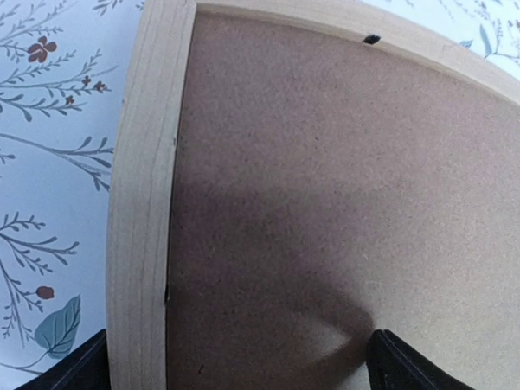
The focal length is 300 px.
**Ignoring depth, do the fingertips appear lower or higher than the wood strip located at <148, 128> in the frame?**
In the frame, the fingertips appear lower than the wood strip located at <148, 128>.

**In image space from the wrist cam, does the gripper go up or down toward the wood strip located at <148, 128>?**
Camera frame says up.

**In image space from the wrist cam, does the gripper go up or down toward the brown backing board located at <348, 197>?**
Camera frame says up.

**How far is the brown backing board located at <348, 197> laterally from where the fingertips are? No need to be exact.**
About 0.04 m to the right, I think.

